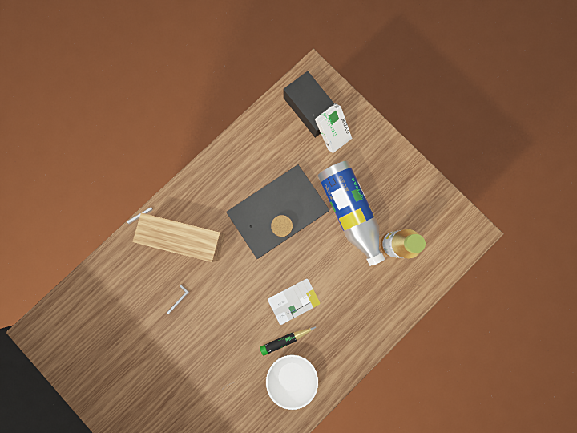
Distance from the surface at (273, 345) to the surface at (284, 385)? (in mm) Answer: 79
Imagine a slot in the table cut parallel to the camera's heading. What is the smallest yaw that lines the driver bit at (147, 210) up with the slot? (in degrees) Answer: 59
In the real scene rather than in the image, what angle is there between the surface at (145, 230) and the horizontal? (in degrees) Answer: 0
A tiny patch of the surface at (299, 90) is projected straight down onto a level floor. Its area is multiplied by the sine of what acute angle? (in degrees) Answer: 90
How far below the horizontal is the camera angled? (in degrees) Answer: 85
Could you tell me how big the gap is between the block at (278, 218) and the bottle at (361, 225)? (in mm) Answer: 7
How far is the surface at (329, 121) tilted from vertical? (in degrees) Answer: 42
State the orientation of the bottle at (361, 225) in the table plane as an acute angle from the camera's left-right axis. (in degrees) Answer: 66
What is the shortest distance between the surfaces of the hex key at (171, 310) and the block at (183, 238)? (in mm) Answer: 58
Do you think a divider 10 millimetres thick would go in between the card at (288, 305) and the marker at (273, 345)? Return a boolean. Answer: true
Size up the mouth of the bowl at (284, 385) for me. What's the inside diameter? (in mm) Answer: 87
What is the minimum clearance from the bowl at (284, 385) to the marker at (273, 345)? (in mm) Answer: 16
